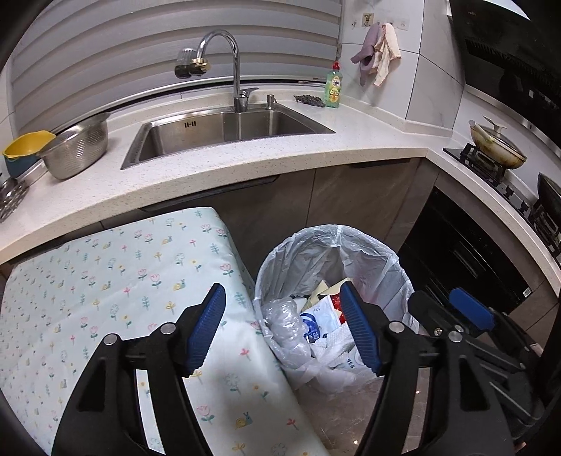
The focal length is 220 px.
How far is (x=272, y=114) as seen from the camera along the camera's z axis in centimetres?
76.6

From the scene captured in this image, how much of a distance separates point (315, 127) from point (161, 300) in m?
0.601

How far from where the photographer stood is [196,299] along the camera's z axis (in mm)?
256

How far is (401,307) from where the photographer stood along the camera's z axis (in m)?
0.284

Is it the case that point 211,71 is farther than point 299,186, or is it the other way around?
point 211,71

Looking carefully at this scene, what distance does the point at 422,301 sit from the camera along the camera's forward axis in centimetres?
11.6

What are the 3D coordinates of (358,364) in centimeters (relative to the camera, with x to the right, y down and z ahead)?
(10.4, 18.5, 23.5)

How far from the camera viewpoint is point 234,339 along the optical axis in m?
0.223

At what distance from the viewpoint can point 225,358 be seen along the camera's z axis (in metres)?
0.204

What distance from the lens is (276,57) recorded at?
75.3 cm

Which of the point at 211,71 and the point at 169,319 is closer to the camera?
the point at 169,319

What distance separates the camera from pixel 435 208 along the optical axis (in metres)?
0.689

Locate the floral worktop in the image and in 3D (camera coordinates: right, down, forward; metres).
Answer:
(105, 281), at (-0.280, 0.085, 0.252)

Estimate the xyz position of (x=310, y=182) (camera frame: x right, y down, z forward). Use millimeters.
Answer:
(72, -110, 521)

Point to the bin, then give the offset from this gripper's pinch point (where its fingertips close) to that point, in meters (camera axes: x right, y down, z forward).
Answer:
[368, 246], offset (0.149, -0.004, 0.216)

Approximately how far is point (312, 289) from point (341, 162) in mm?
305

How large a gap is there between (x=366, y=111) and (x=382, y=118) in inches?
4.00

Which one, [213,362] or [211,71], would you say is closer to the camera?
[213,362]

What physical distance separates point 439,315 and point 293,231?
521mm
